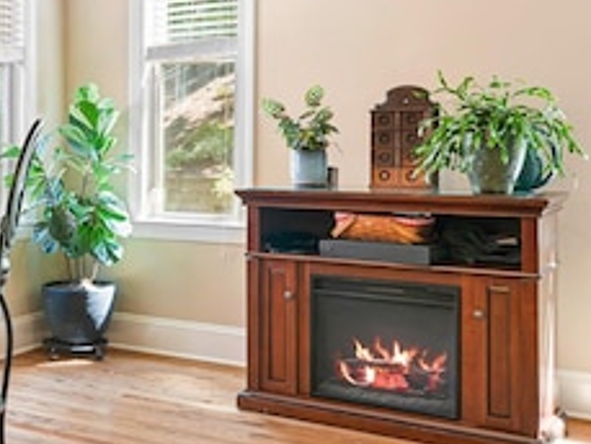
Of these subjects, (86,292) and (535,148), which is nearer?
(535,148)

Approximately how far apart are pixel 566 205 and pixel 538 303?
0.69 m

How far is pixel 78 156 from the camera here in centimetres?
476

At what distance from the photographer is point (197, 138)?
4.73 metres

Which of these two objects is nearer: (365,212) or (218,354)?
(365,212)

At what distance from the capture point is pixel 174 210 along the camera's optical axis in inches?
189

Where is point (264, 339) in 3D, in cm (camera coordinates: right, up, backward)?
(-15, -49, -393)

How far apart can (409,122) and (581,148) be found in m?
0.71

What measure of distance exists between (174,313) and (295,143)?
4.21 feet

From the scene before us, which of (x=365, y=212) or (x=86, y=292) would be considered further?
(x=86, y=292)

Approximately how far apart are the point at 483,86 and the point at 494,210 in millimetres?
779

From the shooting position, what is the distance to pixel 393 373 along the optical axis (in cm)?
378

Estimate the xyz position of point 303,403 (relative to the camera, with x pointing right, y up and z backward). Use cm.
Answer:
(1, -74, -386)

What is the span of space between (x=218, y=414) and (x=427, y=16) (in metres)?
1.98

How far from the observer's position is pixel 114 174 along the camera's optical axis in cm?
481

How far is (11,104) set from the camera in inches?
181

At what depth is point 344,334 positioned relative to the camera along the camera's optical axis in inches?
152

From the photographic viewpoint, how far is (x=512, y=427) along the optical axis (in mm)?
3570

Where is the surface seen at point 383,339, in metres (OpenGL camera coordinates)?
(0.33, -0.46, -3.79)

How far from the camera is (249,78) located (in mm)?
4523

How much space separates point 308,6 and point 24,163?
2.16 meters
